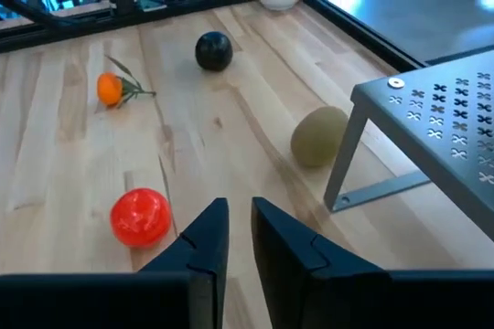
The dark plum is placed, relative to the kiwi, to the left in this shot.
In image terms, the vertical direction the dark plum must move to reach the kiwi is down.
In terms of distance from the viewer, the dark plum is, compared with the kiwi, farther.
